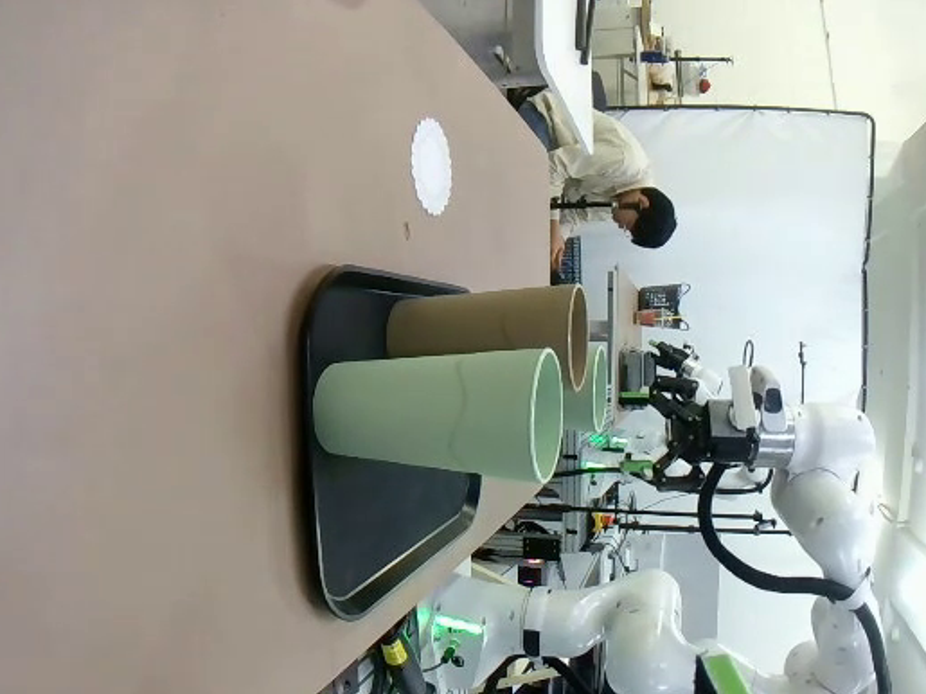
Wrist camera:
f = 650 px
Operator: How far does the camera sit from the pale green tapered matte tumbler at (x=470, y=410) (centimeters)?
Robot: The depth of the pale green tapered matte tumbler at (x=470, y=410) is 37.1 cm.
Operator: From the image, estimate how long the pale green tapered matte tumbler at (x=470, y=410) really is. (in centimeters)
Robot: The true length of the pale green tapered matte tumbler at (x=470, y=410), not its pixel size, is 16.4 cm.
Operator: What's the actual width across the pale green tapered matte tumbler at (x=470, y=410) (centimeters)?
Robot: The pale green tapered matte tumbler at (x=470, y=410) has a width of 6.8 cm.
